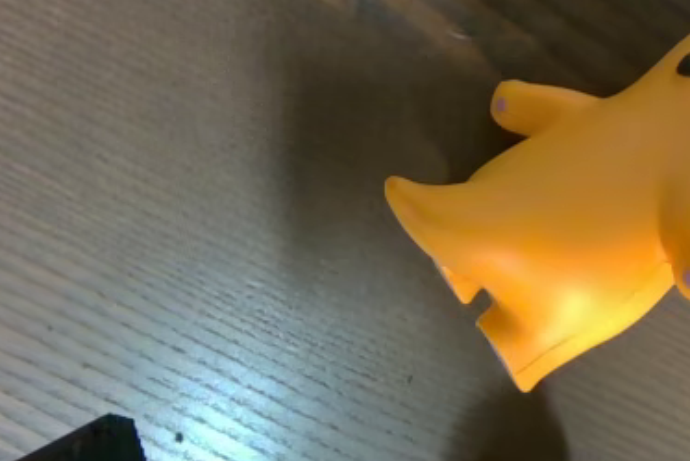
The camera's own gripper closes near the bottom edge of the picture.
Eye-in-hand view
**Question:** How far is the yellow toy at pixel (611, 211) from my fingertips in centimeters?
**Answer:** 8.8 centimetres

